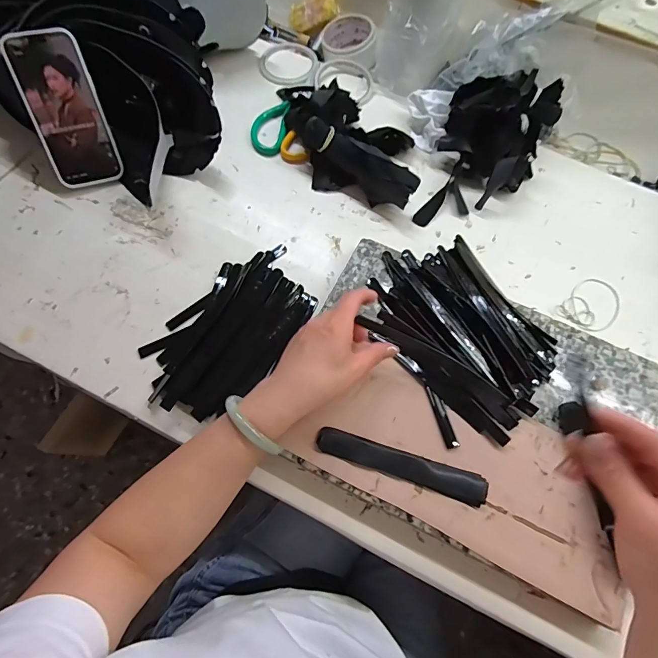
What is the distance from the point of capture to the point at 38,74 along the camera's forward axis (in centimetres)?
49.8

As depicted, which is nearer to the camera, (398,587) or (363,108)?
(398,587)

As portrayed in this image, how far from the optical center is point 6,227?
514 mm

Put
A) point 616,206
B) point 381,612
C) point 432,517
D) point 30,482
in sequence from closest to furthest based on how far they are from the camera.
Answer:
point 432,517
point 381,612
point 616,206
point 30,482

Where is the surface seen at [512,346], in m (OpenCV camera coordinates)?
(0.196, 0.020, 0.427)

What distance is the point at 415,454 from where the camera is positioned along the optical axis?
39.9 centimetres

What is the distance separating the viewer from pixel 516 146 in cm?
56.5

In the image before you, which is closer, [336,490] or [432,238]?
[336,490]

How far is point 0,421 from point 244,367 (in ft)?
3.34

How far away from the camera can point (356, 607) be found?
16.31 inches

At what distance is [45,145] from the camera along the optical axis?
1.733 feet

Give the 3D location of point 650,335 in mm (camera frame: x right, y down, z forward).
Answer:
(400, 9, 498)

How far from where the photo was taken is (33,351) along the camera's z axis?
457 mm

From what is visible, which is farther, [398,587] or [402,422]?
[398,587]

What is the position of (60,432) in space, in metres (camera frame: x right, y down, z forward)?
(-0.532, 0.209, 0.784)

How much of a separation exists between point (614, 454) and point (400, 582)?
34.1cm

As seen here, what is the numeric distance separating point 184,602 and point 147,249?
1.403ft

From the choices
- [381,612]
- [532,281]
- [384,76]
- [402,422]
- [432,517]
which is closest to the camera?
[432,517]

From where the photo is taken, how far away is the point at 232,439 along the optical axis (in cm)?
34.5

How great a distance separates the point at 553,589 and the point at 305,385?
0.974 ft

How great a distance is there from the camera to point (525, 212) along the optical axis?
0.56 metres

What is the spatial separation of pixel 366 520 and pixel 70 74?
625 mm

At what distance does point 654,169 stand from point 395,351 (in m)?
0.55
